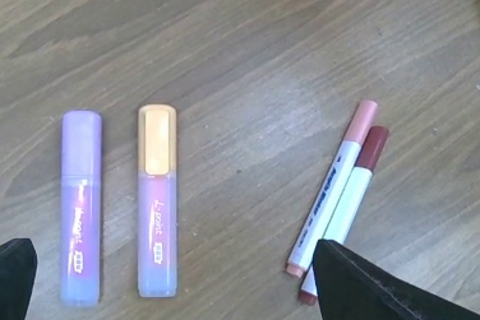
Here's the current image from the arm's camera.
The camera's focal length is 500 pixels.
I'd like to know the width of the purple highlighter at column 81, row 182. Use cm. 2.3
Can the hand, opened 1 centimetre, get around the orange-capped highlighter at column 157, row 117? no
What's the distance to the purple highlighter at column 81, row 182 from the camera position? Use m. 0.299
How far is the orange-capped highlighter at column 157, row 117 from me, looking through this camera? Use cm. 30.6
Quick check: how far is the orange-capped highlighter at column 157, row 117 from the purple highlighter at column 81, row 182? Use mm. 61
